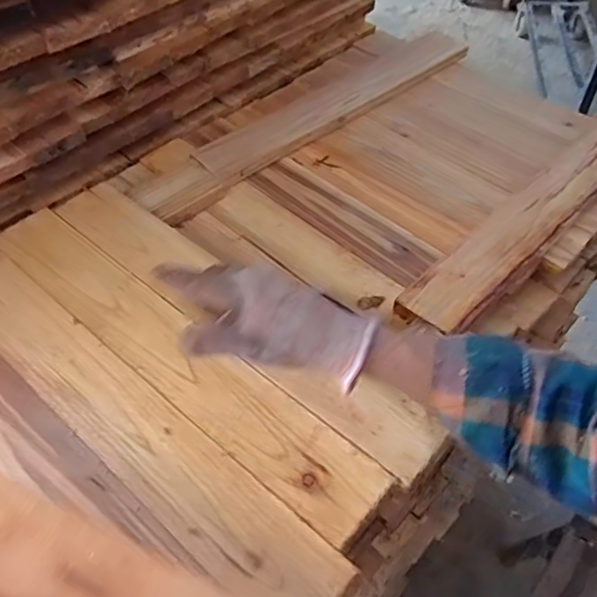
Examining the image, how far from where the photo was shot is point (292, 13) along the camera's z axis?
0.845 m

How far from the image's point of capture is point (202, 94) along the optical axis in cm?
78.8

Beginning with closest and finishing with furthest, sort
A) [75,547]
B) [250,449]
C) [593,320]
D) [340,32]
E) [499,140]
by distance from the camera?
[75,547]
[250,449]
[499,140]
[340,32]
[593,320]

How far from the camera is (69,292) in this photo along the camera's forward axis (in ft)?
1.814

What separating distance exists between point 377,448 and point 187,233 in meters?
0.345

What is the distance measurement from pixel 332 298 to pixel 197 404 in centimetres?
20.3

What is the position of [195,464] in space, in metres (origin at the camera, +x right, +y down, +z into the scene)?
(-0.083, 0.132, 0.451)

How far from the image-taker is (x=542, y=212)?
674 mm

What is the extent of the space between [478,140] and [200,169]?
38.9 centimetres

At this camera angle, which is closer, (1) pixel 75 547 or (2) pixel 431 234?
(1) pixel 75 547

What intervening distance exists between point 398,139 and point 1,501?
0.646 m

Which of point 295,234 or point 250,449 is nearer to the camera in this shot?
point 250,449

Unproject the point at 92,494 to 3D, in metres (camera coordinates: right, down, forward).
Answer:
(-0.159, 0.150, 0.432)

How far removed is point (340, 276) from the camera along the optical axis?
0.632 meters

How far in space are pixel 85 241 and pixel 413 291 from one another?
0.355 meters

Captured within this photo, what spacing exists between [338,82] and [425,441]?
61.9cm

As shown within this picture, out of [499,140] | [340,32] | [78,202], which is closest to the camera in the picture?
[78,202]

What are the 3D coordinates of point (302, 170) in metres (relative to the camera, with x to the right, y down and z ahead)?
(0.005, -0.172, 0.743)

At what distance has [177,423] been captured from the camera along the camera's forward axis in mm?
472

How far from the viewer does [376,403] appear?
493 millimetres

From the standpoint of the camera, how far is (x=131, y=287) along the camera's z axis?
56.0 cm

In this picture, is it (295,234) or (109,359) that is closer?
(109,359)

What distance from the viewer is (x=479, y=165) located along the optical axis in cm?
75.6
